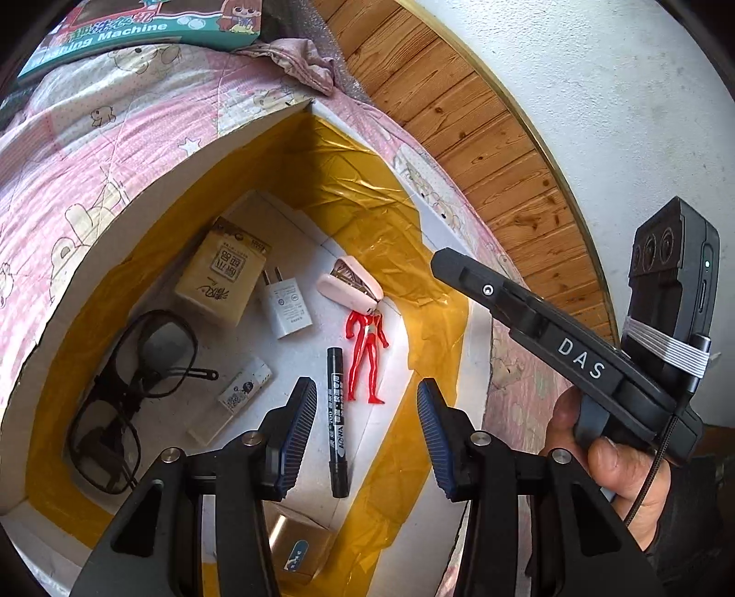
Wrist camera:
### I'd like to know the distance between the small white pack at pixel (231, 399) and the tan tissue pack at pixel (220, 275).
9.1 centimeters

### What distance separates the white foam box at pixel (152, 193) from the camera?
8.6 centimeters

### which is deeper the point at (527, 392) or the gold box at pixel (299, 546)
the point at (527, 392)

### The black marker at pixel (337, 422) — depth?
22.8 centimeters

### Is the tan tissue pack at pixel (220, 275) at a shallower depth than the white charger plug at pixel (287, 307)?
yes

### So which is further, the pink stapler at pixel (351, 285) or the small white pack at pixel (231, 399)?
the pink stapler

